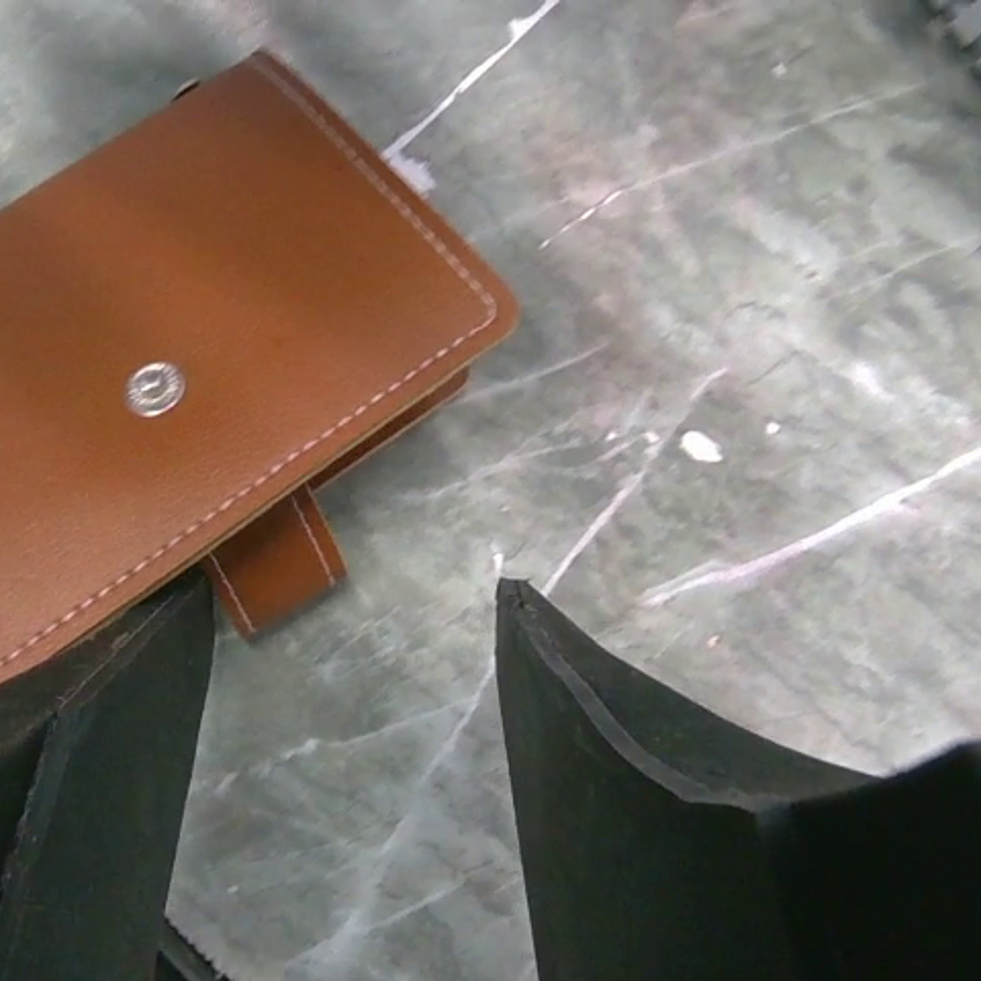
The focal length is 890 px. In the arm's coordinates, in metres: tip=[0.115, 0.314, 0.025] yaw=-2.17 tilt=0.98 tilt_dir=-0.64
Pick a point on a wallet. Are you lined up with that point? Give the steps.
Wallet: at (68, 417)
Where the gripper would land if lowered vertically: (345, 596)
Error right in the picture ≈ -0.043 m
Error up in the picture ≈ 0.028 m
Picture right, in the arm's axes = (cos(yaw), sin(yaw)) = (cos(-2.17), sin(-2.17)) = (-0.564, -0.826)
Picture up, in the arm's axes = (-sin(yaw), cos(yaw)) = (0.826, -0.564)
Move = error right × picture right + error up × picture up = -0.043 × (-0.564, -0.826) + 0.028 × (0.826, -0.564) = (0.047, 0.020) m
Goal = tip + move = (0.115, 0.314) + (0.047, 0.020) = (0.162, 0.334) m
Length of the move = √(0.047² + 0.020²) = 0.051 m
Lined up (within 0.02 m)? 0.051 ≥ 0.02, so no
